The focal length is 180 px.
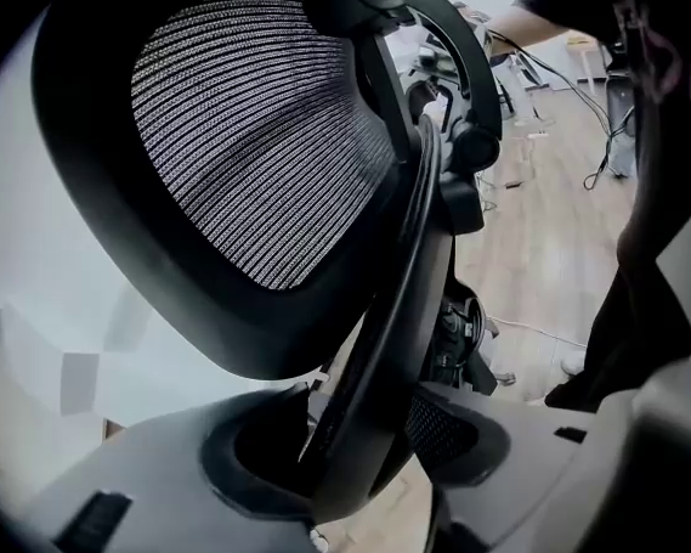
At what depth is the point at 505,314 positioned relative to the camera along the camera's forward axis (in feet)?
2.56

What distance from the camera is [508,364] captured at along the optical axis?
65.6cm

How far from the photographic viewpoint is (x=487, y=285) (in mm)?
932

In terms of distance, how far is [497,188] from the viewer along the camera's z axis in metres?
1.22

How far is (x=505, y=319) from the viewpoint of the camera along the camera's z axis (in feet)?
2.52

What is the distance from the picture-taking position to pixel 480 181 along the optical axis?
48.42 inches

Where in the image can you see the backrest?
[268, 148]

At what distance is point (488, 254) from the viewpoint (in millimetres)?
1020

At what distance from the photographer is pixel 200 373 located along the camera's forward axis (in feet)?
2.94
